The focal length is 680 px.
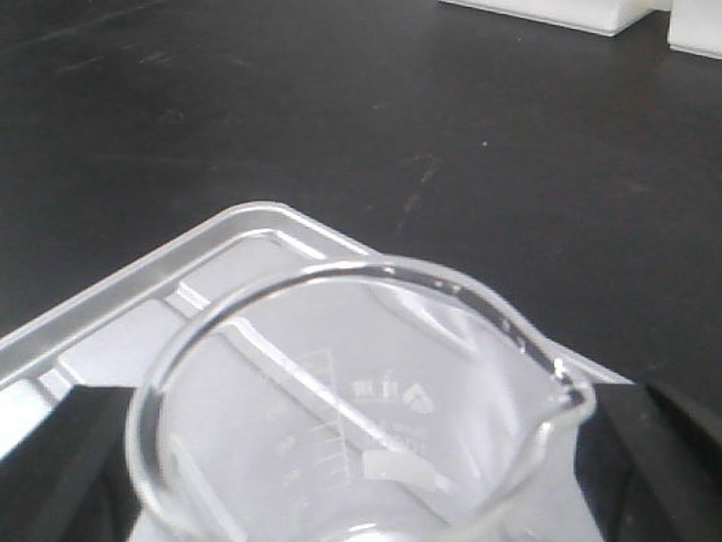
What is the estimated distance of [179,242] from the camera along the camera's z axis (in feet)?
0.80

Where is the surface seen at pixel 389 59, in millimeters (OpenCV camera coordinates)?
(17, -126, 402)

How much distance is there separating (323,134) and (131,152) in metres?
0.09

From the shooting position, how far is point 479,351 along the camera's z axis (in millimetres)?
132

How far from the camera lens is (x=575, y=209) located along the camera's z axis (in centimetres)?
26.9

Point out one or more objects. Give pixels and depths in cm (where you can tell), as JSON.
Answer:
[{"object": "black worktop", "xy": [205, 96], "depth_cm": 37.8}, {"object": "beaker", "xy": [362, 413]}, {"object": "silver tray", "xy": [95, 343], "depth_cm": 21.6}]

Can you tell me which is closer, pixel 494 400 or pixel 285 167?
pixel 494 400

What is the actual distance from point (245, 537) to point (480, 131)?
230mm

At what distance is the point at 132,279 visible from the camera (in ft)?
0.76

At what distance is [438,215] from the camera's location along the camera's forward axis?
27.1 centimetres

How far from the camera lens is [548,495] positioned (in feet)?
0.54

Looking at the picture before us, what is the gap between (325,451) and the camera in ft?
0.55

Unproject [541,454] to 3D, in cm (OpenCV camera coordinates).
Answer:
(3.2, 3.3, 12.2)

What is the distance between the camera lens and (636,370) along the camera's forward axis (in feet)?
0.67

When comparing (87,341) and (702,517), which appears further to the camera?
(87,341)

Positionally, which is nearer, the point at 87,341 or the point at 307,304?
the point at 307,304

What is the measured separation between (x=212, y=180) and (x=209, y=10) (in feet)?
0.82
